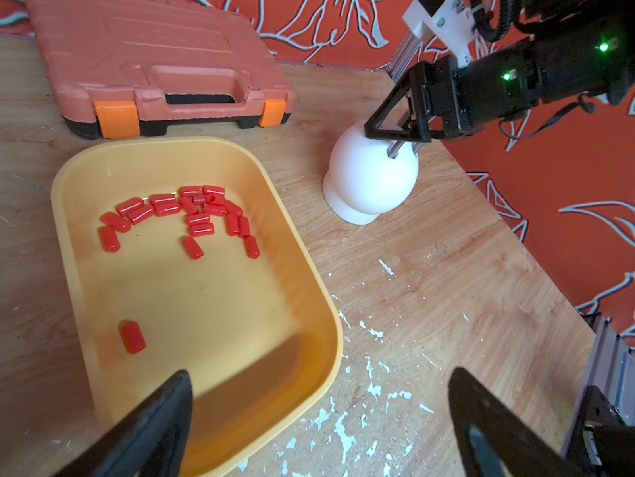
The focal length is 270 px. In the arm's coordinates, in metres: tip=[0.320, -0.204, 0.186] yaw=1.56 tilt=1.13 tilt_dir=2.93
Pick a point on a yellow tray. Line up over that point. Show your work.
Yellow tray: at (57, 190)
Where the gripper would land: (237, 412)
Offset right in the picture ≈ -0.160 m
Offset up in the picture ≈ 0.119 m
Picture right, in the arm's axes = (cos(yaw), sin(yaw)) = (cos(1.56), sin(1.56)) = (0.011, 1.000)
Picture up, in the arm's axes = (-sin(yaw), cos(yaw)) = (-1.000, 0.011)
Move = offset right × picture right + offset up × picture up = -0.160 × (0.011, 1.000) + 0.119 × (-1.000, 0.011) = (-0.121, -0.159) m
New position = tip + move = (0.320, -0.204) + (-0.121, -0.159) = (0.199, -0.363) m
Length of the move = √((-0.121)² + (-0.159)²) = 0.200 m
Lined up to begin with (within 0.02 m)? 0.200 ≥ 0.02, so no
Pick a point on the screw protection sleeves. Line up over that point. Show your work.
Screw protection sleeves: at (199, 219)
Where the gripper would land: (237, 412)
Offset right in the picture ≈ -0.070 m
Offset up in the picture ≈ 0.160 m
Picture right, in the arm's axes = (cos(yaw), sin(yaw)) = (cos(1.56), sin(1.56)) = (0.011, 1.000)
Picture up, in the arm's axes = (-sin(yaw), cos(yaw)) = (-1.000, 0.011)
Move = offset right × picture right + offset up × picture up = -0.070 × (0.011, 1.000) + 0.160 × (-1.000, 0.011) = (-0.161, -0.068) m
New position = tip + move = (0.320, -0.204) + (-0.161, -0.068) = (0.159, -0.272) m
Length of the move = √((-0.161)² + (-0.068)²) = 0.175 m
Lined up to begin with (within 0.02 m)? 0.175 ≥ 0.02, so no
